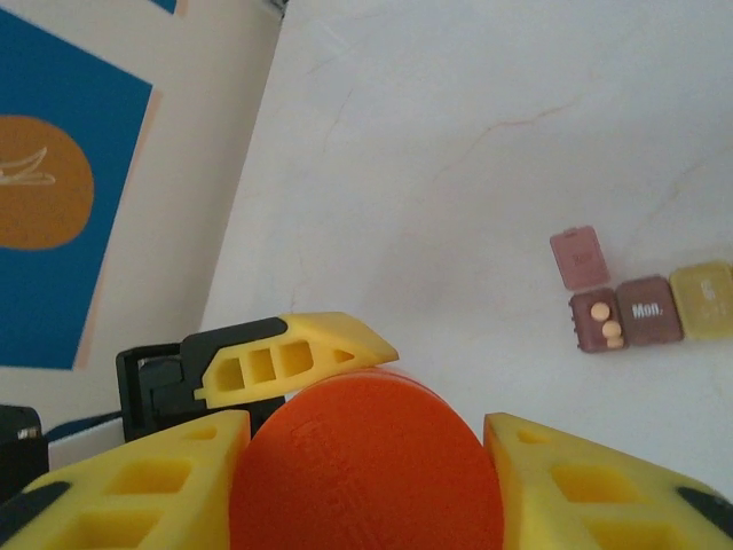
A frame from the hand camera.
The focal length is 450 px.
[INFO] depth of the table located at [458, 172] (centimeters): 40
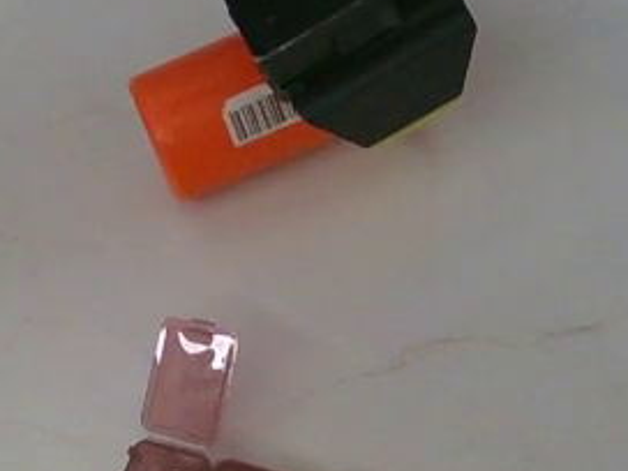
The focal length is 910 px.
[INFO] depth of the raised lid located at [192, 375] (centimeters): 29
